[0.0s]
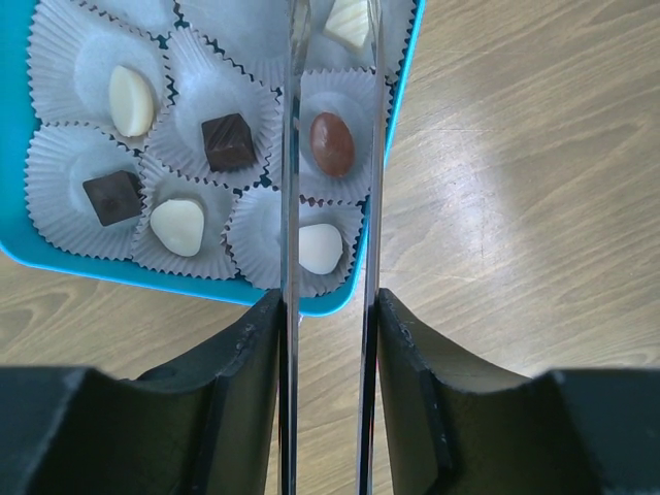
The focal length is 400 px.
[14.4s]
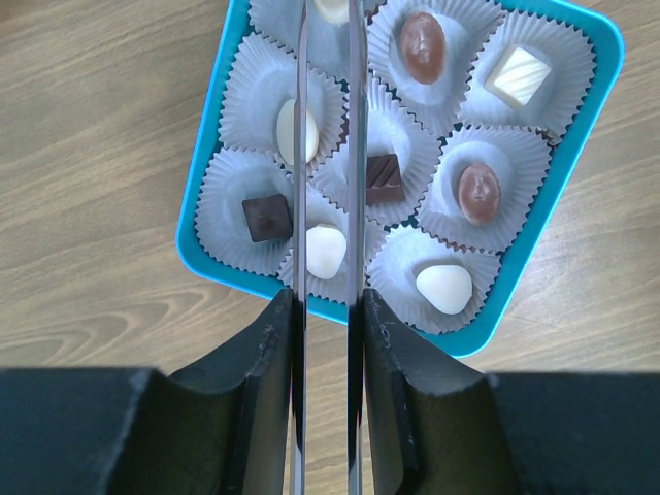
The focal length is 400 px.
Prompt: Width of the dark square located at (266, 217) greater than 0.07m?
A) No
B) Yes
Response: A

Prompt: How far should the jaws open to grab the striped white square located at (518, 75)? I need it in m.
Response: 0.026m.

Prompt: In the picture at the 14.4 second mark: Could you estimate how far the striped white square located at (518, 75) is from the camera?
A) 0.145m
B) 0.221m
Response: B

